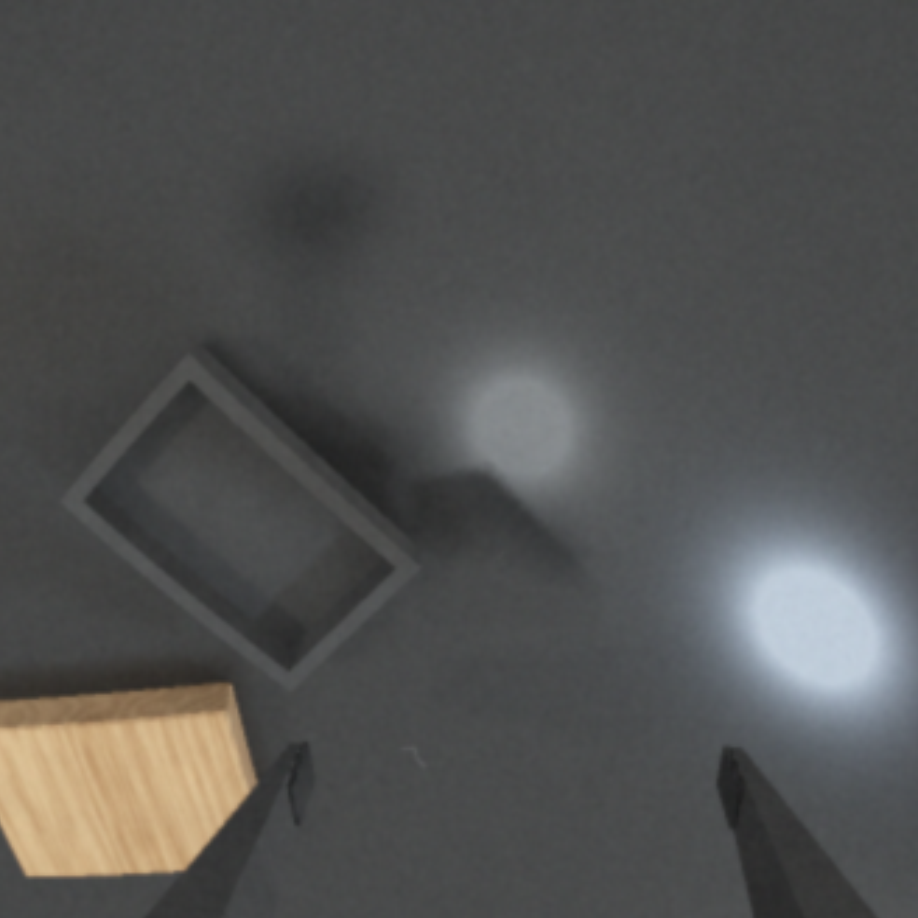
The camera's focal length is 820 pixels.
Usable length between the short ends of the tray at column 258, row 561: 6.5 cm
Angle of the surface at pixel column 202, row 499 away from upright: 90°
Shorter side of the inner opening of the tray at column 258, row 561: 3.9 cm
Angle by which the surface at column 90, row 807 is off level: 0°
